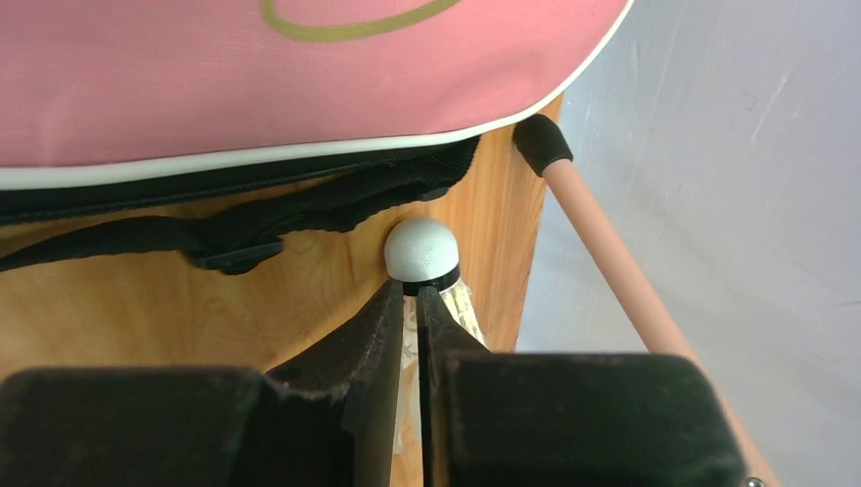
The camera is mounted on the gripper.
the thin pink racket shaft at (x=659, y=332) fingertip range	3.7 inches
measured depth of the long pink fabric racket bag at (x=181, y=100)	2.9 inches
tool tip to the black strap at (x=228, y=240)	2.8 inches
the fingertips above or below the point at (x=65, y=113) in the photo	below
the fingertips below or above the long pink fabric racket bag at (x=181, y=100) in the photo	below
